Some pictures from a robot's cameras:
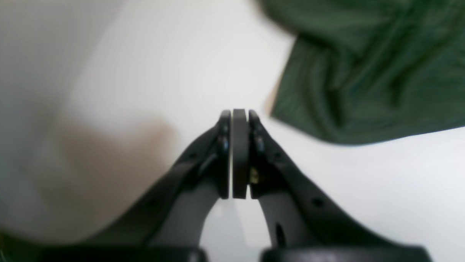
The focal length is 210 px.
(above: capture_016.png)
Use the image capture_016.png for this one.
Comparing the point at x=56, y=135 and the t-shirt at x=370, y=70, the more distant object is the point at x=56, y=135.
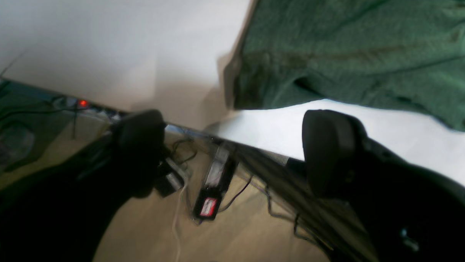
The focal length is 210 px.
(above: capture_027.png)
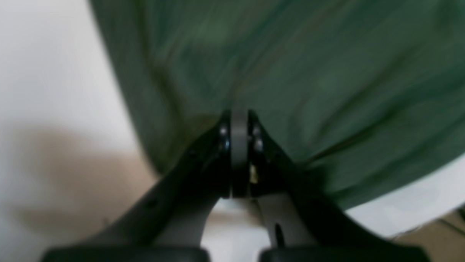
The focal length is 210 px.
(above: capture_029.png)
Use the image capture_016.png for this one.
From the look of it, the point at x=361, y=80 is 19.0 cm from the camera.
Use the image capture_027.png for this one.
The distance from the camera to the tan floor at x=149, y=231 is 92.4 cm.
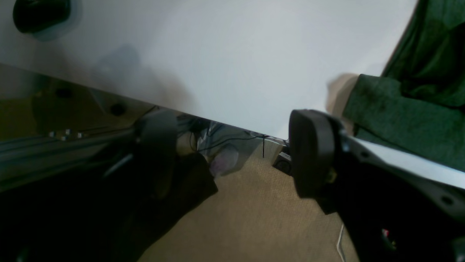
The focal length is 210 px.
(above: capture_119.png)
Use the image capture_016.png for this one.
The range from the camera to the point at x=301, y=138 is 19.5 cm.
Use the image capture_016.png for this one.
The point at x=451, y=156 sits 16.5 cm from the camera.
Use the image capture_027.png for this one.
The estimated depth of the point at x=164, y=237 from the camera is 95.4 cm.
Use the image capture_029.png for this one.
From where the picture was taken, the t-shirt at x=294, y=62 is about 13.8 cm away.
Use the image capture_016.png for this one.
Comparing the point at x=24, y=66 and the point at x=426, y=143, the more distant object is the point at x=24, y=66.
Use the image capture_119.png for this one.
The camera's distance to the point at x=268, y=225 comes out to 107.3 cm.
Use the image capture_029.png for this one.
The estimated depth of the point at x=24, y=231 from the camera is 18.0 cm.
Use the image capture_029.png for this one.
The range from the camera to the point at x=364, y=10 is 12.6 cm.
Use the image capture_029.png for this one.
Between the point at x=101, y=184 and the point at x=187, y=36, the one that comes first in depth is the point at x=187, y=36.
